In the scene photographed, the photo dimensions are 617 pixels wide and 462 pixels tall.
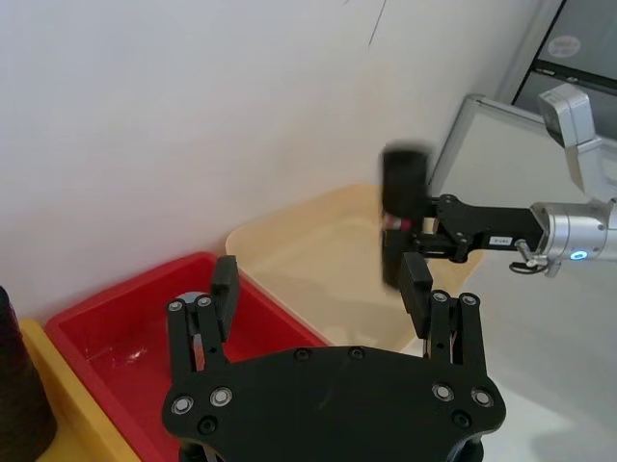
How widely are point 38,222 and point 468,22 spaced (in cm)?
76.6

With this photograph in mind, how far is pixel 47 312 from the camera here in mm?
339

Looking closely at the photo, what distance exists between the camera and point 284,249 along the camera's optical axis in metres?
0.60

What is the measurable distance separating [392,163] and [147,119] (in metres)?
0.22

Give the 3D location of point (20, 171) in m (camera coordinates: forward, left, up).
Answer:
(0.267, 0.204, 0.043)

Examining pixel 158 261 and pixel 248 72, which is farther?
pixel 158 261

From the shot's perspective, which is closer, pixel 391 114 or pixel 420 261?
pixel 420 261

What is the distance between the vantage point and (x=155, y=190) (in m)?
0.37

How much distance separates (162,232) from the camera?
0.40 meters

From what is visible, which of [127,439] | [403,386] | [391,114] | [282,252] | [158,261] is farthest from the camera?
[391,114]

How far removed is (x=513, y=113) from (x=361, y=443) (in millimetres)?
990

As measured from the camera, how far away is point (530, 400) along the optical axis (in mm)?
508

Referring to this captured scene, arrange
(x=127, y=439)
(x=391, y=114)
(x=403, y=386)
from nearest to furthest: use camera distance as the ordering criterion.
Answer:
1. (x=403, y=386)
2. (x=127, y=439)
3. (x=391, y=114)

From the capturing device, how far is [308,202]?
2.024ft

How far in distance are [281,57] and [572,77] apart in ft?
3.33

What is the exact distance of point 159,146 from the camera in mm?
347

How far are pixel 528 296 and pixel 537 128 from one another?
416 mm

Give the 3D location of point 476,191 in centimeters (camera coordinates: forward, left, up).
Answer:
(101.6, -45.5, 11.1)

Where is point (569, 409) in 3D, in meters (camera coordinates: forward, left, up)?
(0.513, -0.357, -0.243)

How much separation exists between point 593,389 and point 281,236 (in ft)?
1.70

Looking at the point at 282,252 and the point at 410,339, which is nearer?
the point at 410,339

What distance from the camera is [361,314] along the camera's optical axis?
22.09 inches

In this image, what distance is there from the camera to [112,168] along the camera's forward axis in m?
0.32
